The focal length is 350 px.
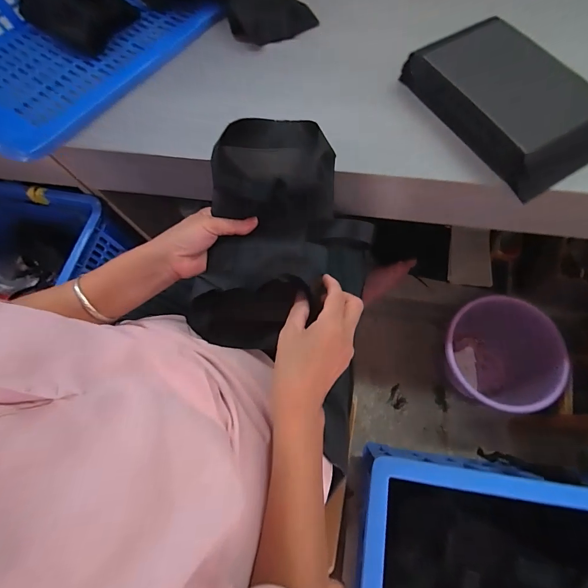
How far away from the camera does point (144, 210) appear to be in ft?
2.409

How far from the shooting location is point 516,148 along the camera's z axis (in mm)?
398

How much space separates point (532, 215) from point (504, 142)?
149mm

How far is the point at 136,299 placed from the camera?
0.426 metres

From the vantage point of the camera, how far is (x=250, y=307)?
1.445 feet

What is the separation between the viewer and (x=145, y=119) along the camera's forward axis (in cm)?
59.6

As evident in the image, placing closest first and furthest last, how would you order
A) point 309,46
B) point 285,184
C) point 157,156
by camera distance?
point 285,184 < point 157,156 < point 309,46

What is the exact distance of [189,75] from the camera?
0.623m

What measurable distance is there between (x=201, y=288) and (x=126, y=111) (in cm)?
40.8

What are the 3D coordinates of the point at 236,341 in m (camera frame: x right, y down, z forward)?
(-0.066, 0.055, 0.441)

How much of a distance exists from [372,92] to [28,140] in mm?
546

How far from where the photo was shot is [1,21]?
661 mm

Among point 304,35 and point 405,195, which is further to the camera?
point 304,35

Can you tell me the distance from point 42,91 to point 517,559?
1.103 meters

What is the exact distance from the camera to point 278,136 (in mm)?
434

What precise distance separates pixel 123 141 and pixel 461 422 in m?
1.072

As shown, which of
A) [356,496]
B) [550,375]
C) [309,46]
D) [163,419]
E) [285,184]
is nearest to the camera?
[163,419]

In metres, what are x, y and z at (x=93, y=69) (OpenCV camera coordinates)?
(-0.349, -0.401, 0.625)

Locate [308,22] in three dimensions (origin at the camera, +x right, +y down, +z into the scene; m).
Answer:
(0.030, -0.506, 0.604)

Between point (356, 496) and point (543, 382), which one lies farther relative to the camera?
point (356, 496)

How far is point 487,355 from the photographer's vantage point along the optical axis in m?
1.004

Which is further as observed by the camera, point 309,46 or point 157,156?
point 309,46

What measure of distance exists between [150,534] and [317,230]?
0.319 metres
